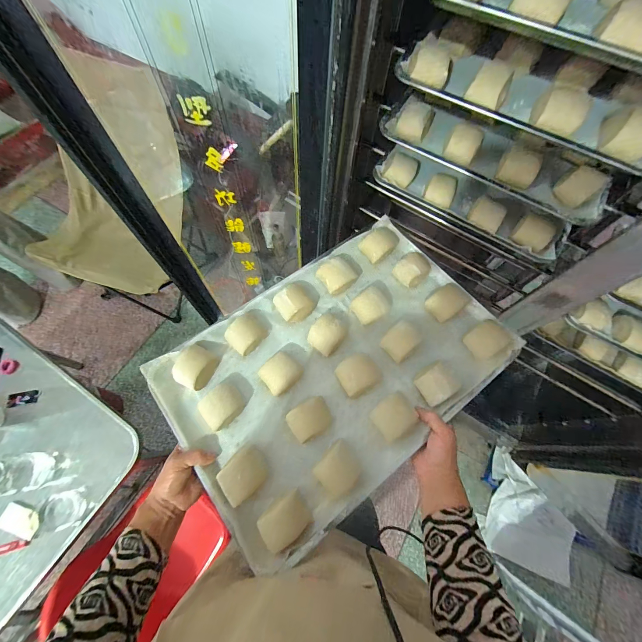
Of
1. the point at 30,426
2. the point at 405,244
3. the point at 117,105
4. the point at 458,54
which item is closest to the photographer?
the point at 458,54

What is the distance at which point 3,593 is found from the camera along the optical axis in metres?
0.709

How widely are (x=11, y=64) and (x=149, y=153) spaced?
99.5 centimetres

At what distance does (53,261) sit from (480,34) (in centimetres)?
161.2

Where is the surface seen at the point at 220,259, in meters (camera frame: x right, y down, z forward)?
(-0.555, -0.340, 1.612)

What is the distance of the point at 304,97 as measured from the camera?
46.5cm

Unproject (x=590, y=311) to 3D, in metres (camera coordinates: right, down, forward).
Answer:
(0.543, -0.020, 0.594)

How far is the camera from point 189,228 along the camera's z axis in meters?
1.454

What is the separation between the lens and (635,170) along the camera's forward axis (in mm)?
377

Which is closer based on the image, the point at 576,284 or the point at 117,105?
the point at 576,284

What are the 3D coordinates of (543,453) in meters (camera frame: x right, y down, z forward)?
(0.829, 0.492, 1.107)

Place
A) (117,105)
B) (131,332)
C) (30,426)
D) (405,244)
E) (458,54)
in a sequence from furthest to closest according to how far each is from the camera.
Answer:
(131,332)
(117,105)
(30,426)
(405,244)
(458,54)

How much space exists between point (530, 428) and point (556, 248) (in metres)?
0.932

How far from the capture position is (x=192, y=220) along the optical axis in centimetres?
144.2

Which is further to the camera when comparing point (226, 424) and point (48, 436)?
point (48, 436)

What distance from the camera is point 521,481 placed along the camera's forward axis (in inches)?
48.06

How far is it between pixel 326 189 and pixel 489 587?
2.206 feet

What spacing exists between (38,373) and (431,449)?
1112 millimetres

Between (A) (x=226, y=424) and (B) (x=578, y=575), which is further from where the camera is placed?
(B) (x=578, y=575)

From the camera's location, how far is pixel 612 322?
2.020ft

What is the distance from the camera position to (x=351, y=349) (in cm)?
55.8

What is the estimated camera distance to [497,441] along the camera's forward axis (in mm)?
1296

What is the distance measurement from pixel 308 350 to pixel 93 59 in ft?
4.215
